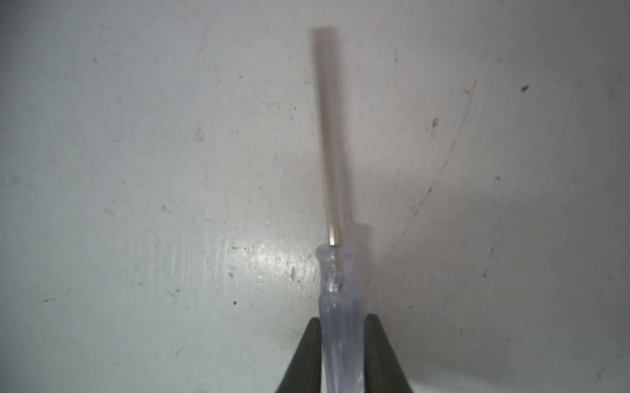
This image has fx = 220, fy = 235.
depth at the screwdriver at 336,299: 88 millimeters
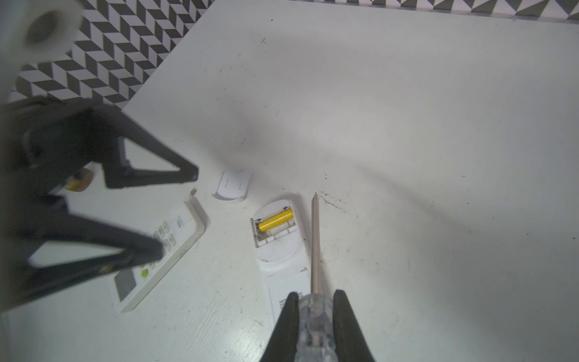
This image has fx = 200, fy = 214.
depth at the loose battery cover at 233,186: 272 millimeters
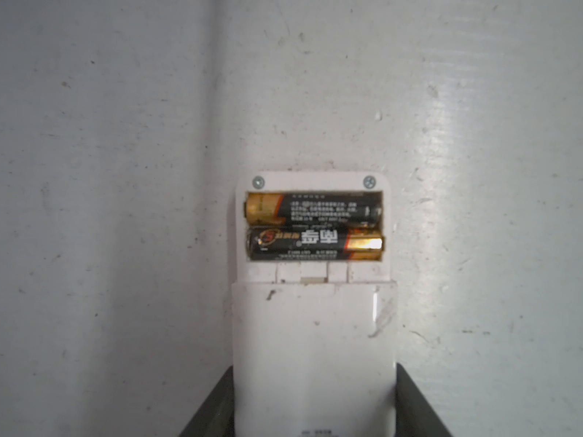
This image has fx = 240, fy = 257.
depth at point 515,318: 87 millimeters
